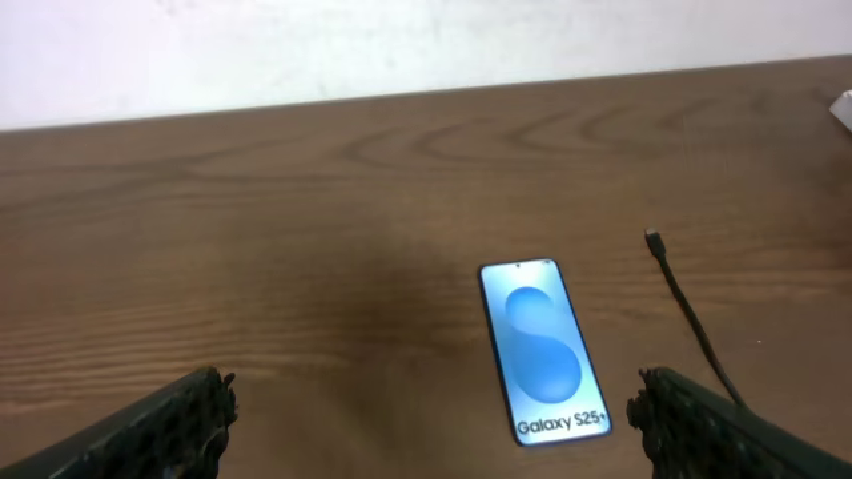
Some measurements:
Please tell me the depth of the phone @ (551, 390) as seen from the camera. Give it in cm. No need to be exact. 34
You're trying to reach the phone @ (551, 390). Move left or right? right
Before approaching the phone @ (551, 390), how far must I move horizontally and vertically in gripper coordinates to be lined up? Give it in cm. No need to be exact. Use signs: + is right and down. 10, 19
